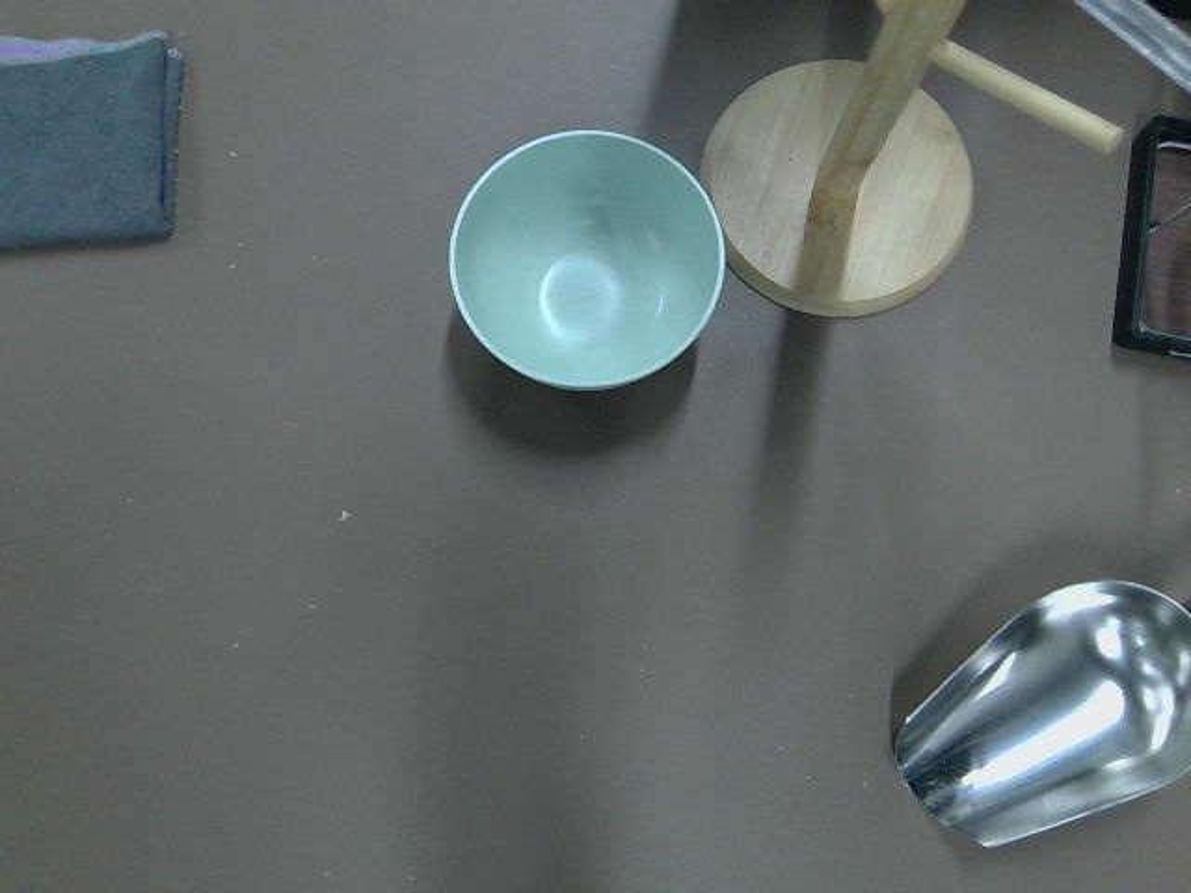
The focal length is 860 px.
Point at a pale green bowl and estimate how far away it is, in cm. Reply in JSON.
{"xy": [585, 240], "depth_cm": 46.7}
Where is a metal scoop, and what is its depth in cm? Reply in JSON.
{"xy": [1061, 724], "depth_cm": 41.0}
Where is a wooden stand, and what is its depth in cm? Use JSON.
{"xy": [838, 172], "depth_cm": 44.2}
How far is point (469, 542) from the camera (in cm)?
44.8
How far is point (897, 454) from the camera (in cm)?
45.3
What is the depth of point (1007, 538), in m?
0.444
